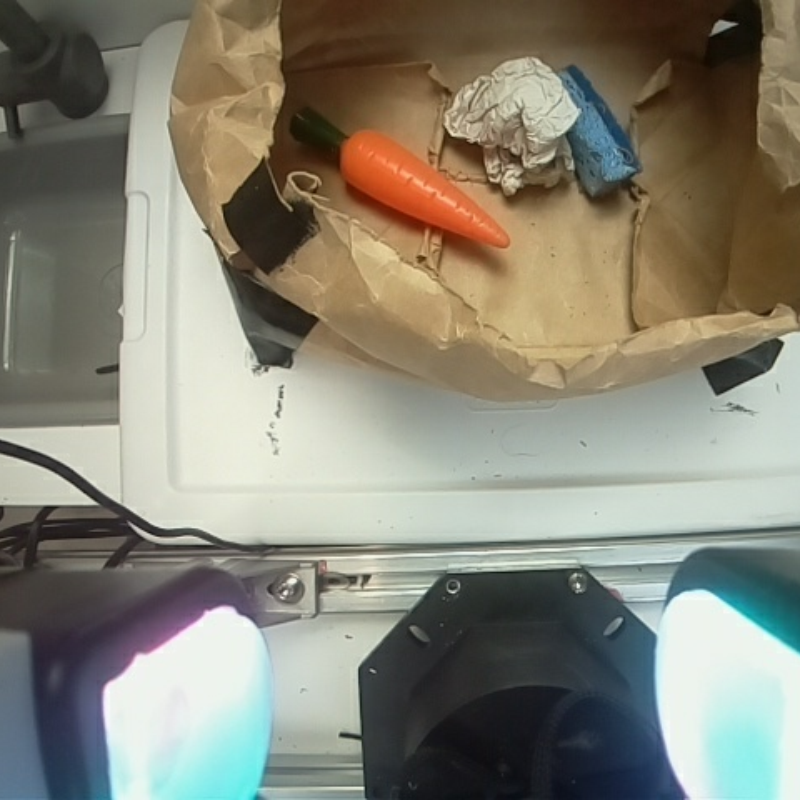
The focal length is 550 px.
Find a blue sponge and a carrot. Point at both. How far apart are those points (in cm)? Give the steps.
Blue sponge: at (605, 132), depth ≈ 26.0 cm
Carrot: at (422, 187), depth ≈ 26.2 cm
Offset in the image plane ≈ 9.3 cm
Depth offset = 26.2 - 26.0 = 0.2 cm
Straight-line distance = √(offset in the image plane² + depth offset²) = √(9.3² + 0.2²) = 9.3 cm
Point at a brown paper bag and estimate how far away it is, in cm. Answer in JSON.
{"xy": [437, 325], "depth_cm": 16.3}
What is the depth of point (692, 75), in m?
0.280
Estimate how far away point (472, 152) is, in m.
0.287
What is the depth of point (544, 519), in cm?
27.5
